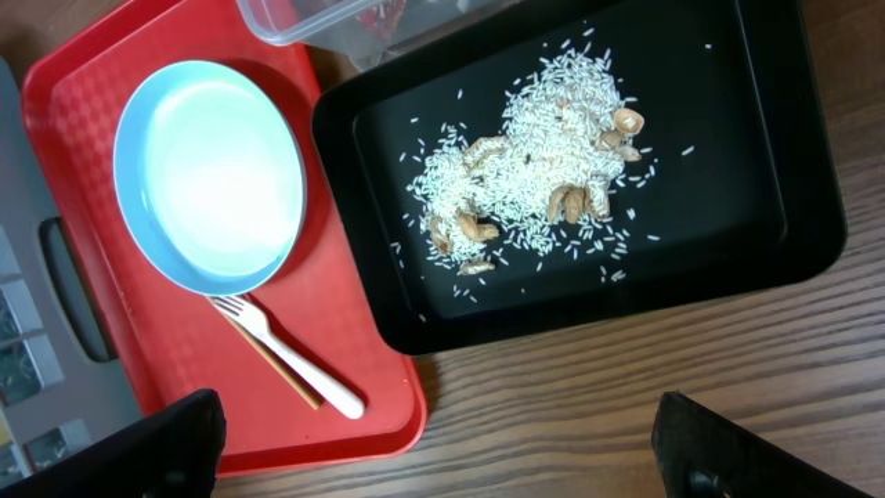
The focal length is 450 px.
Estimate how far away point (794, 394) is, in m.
0.28
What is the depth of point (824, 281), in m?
0.26
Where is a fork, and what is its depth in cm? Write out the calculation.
Pixel: (231, 305)
Endpoints: (225, 297), (362, 413)
Apparent size = sqrt((362 - 225)^2 + (413 - 297)^2) = 180 px
Real size ≈ 15.5 cm
Depth = focal length * real size / apparent size = 450 * 15.5 / 180 = 38.8 cm
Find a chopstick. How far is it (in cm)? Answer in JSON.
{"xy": [266, 353], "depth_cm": 38.5}
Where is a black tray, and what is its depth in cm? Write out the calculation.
Pixel: (739, 202)
Endpoints: (337, 204), (819, 110)
Apparent size = sqrt((819 - 337)^2 + (204 - 110)^2) = 491 px
Real size ≈ 27.4 cm
Depth = focal length * real size / apparent size = 450 * 27.4 / 491 = 25.1 cm
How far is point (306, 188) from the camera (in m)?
0.33
